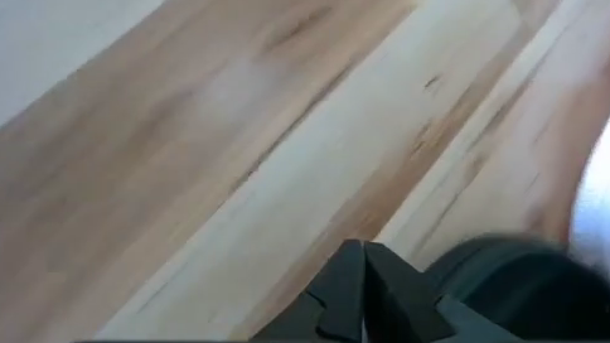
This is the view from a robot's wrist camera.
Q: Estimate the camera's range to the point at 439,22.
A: 13.6 cm.
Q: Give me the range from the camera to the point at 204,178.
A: 10.3 cm.
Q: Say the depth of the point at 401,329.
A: 6.8 cm.
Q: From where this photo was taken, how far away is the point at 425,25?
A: 13.3 cm.
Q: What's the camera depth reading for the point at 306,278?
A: 11.6 cm.
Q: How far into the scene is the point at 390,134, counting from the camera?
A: 12.8 cm.
